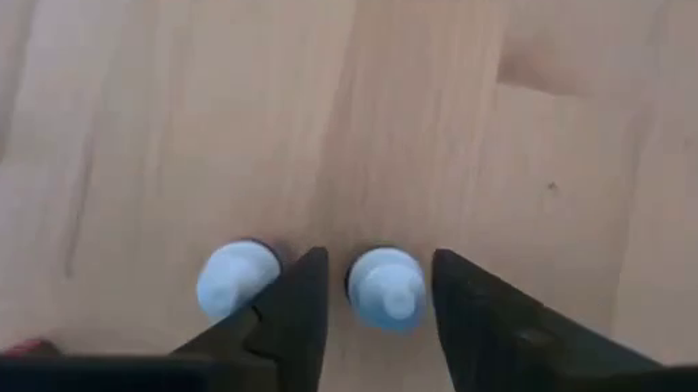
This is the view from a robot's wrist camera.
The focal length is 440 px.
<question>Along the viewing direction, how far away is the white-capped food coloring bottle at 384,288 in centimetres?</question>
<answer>9.6 cm.</answer>
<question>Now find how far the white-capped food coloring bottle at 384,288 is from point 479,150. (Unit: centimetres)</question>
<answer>5.4 cm.</answer>
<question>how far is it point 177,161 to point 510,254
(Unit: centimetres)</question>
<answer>9.7 cm.</answer>
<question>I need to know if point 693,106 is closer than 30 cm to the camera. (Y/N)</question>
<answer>Y.</answer>
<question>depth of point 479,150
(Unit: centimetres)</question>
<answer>12.6 cm.</answer>
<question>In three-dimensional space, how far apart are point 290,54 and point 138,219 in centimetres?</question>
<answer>6.2 cm.</answer>
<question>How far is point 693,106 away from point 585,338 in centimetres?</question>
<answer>10.5 cm.</answer>
